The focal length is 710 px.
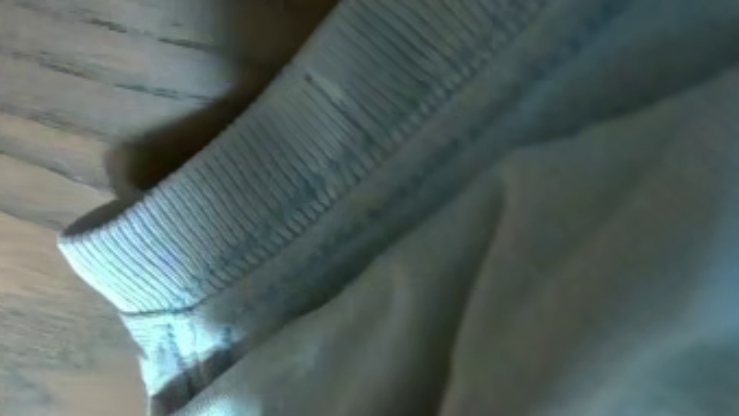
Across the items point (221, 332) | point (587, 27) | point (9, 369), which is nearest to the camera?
point (587, 27)

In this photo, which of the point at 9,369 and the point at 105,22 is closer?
the point at 105,22

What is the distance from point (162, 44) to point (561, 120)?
42 mm

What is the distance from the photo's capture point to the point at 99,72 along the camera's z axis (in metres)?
0.08

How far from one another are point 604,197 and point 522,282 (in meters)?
0.01

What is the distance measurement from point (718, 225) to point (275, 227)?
0.04m

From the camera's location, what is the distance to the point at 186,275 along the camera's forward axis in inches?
3.42

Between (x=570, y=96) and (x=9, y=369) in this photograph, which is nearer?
(x=570, y=96)

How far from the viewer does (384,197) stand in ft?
0.26

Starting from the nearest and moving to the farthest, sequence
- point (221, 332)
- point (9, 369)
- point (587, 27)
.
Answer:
point (587, 27)
point (221, 332)
point (9, 369)

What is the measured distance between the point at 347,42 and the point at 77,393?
78 mm

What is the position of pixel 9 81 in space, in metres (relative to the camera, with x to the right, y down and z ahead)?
(-0.043, -0.015, 0.081)

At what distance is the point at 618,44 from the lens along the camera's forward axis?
6.9 centimetres

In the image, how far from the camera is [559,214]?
7.6 cm

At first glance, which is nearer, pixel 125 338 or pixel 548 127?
pixel 548 127

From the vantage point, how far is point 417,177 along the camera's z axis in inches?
3.06

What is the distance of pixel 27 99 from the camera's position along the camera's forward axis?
0.08m

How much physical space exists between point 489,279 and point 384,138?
0.02 m

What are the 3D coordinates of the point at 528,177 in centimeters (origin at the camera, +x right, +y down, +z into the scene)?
(1.6, -0.3, 7.5)

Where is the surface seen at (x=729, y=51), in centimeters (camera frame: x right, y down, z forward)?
(3.1, -1.4, 6.7)

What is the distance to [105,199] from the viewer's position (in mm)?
89

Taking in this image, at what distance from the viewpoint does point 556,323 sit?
8.0 centimetres
